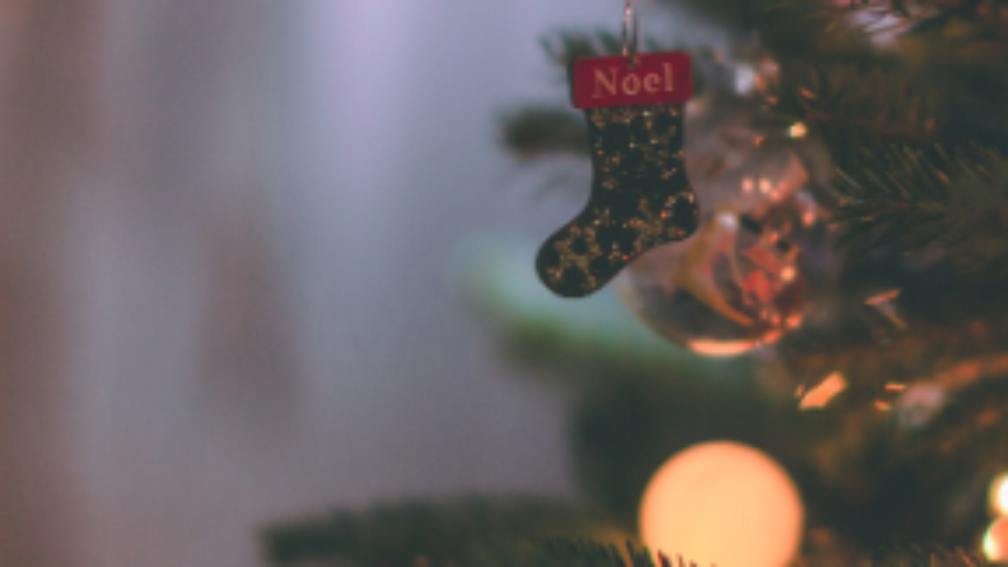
Find the distance between the stocking ornament at [628, 152] and the camera. Report lengths in millimeters. Leave out the unit. 511
Could you estimate how far the round glass ornament at [733, 239] is from the camera (millimeters)? Leave out the unit. 564
Please verify whether the lens is less than 300 millimeters from the point at [988, 351]. Write 1 for yes and 0 for no. 0
Estimate the distance between the camera and the point at [971, 351]. Report lengths in millimeters. Leave out the unit. 576
I need the actual distance from the round glass ornament at [733, 239] to the stocking ornament at [628, 152], not the on-screen one. Report lengths in millimeters. Leave out the unit. 65
